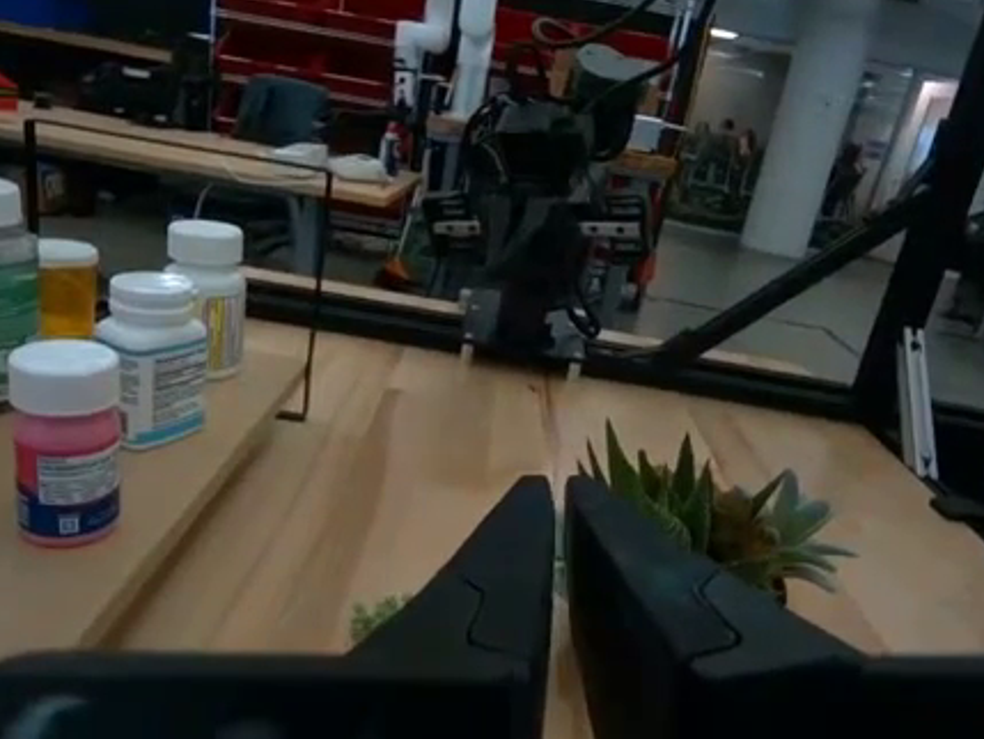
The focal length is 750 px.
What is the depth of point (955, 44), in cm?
459.6
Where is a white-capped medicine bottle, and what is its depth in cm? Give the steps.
Position in the image: (152, 327)
Edges: (135, 272), (176, 437)
Size in pixels = sqrt((176 - 135)^2 + (437 - 272)^2) = 170 px
True size: about 8.8 cm
Distance = focal length * true size / size in pixels = 750 * 8.8 / 170 = 38.8 cm
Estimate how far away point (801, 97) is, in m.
4.760
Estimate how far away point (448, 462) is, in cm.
52.8
